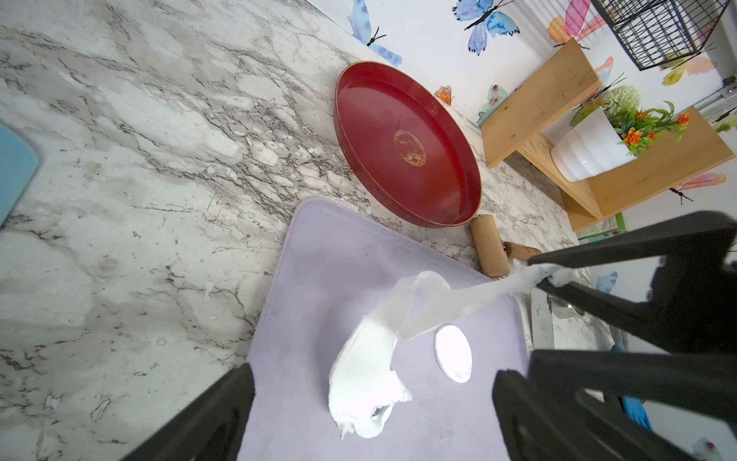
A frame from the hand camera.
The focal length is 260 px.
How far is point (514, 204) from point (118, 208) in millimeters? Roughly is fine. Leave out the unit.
651
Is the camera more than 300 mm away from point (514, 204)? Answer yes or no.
yes
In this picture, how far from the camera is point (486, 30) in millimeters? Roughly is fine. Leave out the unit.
515
